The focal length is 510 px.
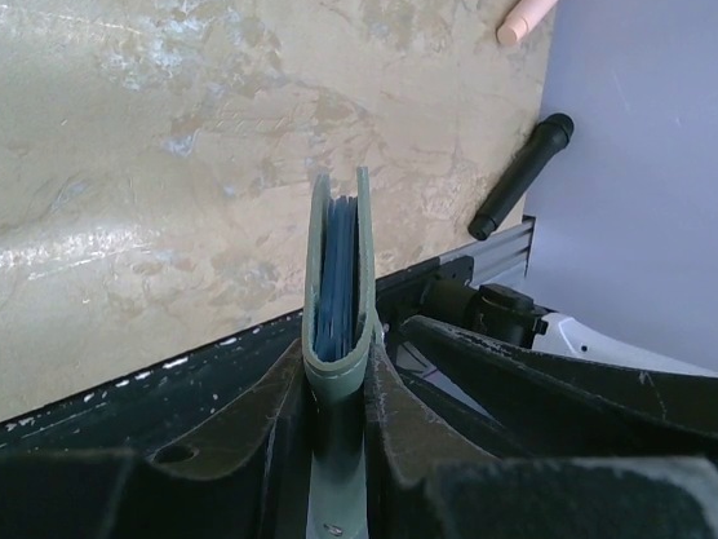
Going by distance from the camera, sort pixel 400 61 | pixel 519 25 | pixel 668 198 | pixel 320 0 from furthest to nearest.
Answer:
pixel 668 198, pixel 519 25, pixel 400 61, pixel 320 0

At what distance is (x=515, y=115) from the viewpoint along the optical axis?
647mm

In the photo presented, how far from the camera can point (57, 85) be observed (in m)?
0.25

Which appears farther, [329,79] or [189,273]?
[329,79]

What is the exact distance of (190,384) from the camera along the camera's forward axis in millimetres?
358

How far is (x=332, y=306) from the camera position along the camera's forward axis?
11.8 centimetres

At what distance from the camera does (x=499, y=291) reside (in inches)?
19.44

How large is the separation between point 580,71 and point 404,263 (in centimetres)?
39.2

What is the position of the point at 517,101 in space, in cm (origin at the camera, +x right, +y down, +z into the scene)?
(20.3, -21.6, 63.9)

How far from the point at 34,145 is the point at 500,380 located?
243mm

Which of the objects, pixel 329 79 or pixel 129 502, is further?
pixel 329 79

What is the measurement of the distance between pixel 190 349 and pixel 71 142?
15.7 centimetres

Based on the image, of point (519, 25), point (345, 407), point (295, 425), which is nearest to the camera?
point (295, 425)

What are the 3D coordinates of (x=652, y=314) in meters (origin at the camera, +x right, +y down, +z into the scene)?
(0.414, 0.064, 0.698)

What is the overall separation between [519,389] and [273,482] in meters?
0.10

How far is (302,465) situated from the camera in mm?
103

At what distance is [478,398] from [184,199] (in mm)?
228

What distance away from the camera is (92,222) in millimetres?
279

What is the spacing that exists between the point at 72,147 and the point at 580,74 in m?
0.65

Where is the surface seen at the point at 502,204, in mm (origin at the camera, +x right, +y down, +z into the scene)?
(181, -81, 627)

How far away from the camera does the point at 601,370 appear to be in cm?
13.9

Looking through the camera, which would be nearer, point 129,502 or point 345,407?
point 129,502

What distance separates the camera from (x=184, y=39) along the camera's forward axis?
11.41 inches
